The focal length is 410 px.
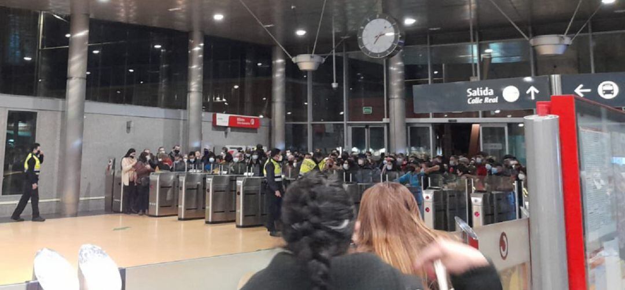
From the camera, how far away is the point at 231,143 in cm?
1497

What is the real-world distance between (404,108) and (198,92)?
7045 mm

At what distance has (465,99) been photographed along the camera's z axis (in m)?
5.91

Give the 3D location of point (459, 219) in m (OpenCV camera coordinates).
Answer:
(0.80, 0.41, 2.22)

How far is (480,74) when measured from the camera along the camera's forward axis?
44.3 feet

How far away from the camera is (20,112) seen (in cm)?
1030

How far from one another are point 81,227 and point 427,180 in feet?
24.7

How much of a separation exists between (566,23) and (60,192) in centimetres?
1551

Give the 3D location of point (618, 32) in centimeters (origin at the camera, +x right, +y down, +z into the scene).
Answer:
(928, -342, 1233)

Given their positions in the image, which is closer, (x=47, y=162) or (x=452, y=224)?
(x=452, y=224)

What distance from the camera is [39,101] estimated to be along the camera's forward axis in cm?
1062

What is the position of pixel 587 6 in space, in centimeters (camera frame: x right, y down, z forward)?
(725, -365, 1071)

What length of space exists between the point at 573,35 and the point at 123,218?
46.0ft

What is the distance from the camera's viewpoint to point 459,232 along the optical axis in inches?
99.8

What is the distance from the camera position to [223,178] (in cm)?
971

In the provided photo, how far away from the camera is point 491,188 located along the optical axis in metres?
8.02

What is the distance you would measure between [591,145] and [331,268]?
1322mm

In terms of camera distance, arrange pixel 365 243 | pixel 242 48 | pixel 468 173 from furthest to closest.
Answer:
pixel 242 48 → pixel 468 173 → pixel 365 243

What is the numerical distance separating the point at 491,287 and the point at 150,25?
1332 cm

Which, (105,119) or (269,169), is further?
(105,119)

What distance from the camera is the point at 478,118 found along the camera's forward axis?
1326 cm

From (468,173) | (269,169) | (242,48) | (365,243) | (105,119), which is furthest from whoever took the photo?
(242,48)
